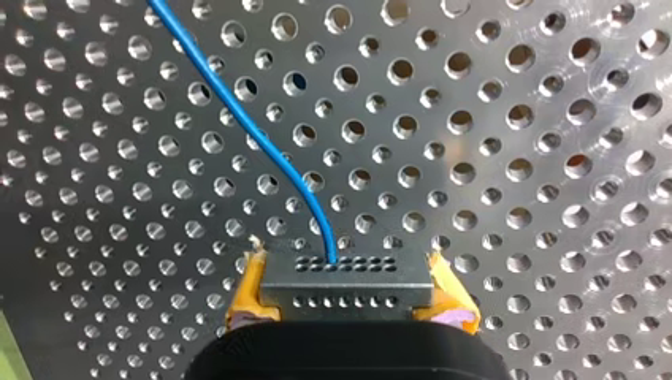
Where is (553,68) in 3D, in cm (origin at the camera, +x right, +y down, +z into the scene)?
(7.3, -4.5, 16.2)

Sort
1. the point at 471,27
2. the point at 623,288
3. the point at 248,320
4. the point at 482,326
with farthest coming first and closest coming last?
the point at 482,326
the point at 623,288
the point at 471,27
the point at 248,320

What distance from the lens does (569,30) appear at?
0.156m

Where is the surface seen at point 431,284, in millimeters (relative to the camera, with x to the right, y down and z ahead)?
(22, 19, 112)

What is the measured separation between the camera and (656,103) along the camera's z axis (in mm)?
161

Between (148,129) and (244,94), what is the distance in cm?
4.7

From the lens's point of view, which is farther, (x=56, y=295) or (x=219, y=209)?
(x=56, y=295)

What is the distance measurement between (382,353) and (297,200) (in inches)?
5.21

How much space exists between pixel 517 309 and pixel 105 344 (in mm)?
217

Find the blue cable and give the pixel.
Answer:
(267, 146)

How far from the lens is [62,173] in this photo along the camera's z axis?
0.725ft

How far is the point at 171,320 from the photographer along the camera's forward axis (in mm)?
249

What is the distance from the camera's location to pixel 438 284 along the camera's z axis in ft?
0.388

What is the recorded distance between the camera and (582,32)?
0.510 ft

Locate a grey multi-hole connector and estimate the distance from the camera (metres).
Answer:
(346, 277), 0.113 metres

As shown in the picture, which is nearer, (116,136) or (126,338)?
(116,136)

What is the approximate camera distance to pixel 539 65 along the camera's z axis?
0.532ft

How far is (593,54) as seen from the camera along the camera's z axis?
0.159 m
